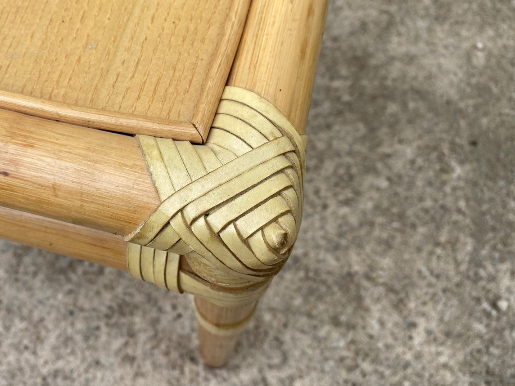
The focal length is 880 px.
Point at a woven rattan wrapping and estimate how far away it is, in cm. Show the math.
Location: (226, 200)
Opposite edges: (183, 289), (269, 104)
Span in the image = sqrt((269 - 183)^2 + (289 - 104)^2) = 204 px
True span: about 10.9 cm
Distance = focal length * true span / span in the image = 880 * 10.9 / 204 = 47.0 cm
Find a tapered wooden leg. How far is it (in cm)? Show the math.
Location: (220, 329)
Opposite edges: (207, 364), (228, 307)
Span in the image = sqrt((228 - 207)^2 + (364 - 307)^2) = 61 px
True span: about 4.3 cm
Distance = focal length * true span / span in the image = 880 * 4.3 / 61 = 62.0 cm
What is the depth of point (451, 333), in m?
0.724
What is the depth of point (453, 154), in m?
0.812
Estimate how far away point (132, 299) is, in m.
0.736
